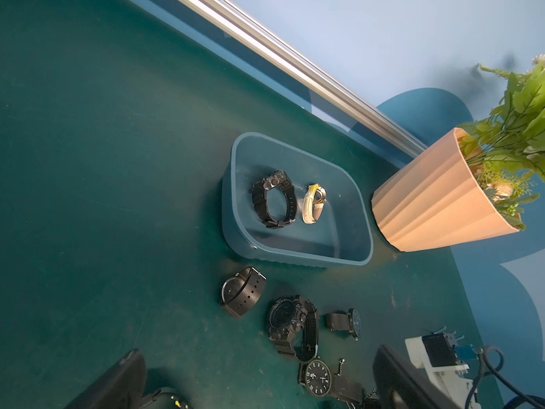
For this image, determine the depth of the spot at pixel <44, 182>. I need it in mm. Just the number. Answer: 212
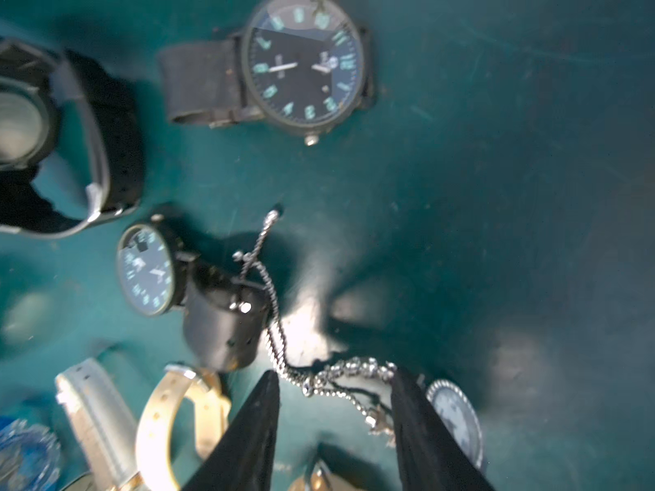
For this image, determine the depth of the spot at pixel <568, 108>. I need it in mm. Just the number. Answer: 84
